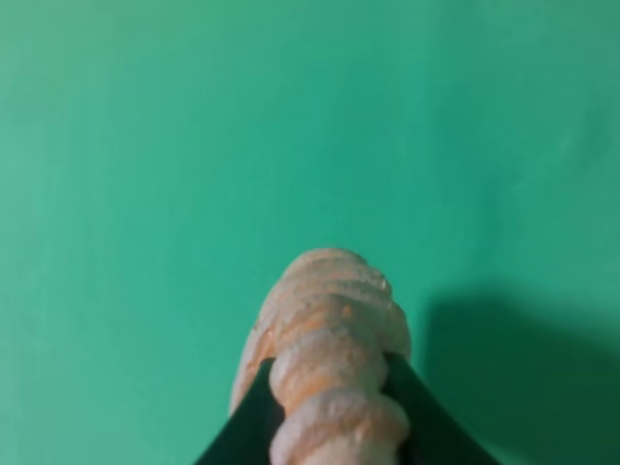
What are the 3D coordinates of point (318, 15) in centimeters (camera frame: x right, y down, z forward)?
(0.4, -9.4, 24.9)

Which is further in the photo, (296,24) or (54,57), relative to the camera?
(54,57)

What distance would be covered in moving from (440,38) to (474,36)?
1.3 centimetres

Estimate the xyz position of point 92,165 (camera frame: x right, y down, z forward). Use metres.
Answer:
(-0.117, -0.039, 0.318)

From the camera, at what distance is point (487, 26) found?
21.0 cm

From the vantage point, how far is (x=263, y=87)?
26.0 cm

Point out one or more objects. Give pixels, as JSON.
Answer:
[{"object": "roll", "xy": [328, 368]}]

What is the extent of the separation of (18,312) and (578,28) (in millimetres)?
321

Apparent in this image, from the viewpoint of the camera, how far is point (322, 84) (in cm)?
24.3

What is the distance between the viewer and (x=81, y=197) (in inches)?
12.60

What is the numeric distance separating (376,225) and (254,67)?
0.096 meters

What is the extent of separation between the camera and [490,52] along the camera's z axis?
0.208 m

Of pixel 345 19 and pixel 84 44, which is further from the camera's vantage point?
pixel 84 44

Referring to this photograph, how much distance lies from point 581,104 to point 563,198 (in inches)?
1.21

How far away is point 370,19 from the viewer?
23.4cm

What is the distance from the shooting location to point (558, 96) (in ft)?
0.639

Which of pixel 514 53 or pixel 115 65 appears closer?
pixel 514 53

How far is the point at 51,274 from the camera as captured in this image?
330 mm
